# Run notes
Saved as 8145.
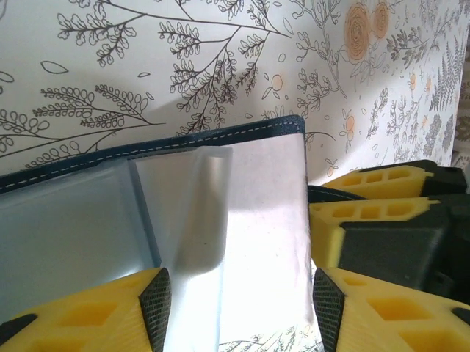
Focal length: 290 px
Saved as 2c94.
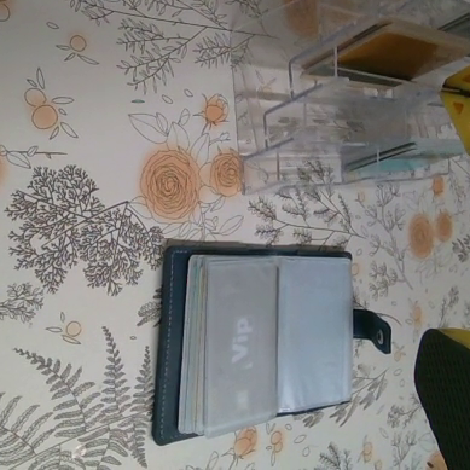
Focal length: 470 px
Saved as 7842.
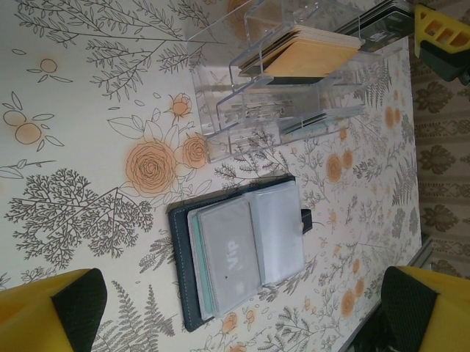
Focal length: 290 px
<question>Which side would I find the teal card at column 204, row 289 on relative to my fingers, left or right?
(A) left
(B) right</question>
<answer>A</answer>
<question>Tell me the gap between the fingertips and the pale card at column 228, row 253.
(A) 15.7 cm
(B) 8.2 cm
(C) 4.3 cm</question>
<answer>A</answer>
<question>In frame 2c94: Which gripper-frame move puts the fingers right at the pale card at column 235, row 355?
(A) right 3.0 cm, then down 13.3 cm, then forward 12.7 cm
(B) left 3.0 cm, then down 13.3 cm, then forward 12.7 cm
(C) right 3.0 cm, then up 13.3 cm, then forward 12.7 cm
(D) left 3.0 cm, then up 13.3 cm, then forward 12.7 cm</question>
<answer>A</answer>
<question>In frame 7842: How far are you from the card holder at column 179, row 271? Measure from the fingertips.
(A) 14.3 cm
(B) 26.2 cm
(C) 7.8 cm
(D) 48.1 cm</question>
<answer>A</answer>
